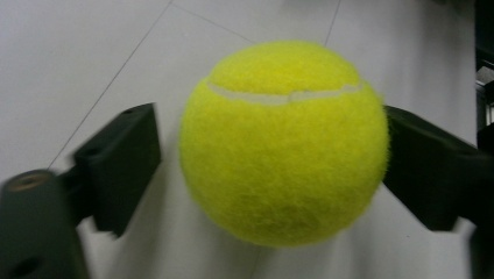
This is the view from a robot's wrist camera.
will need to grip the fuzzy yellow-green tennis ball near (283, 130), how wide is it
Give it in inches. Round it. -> 2
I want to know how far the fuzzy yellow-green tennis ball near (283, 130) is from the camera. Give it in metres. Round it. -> 0.06
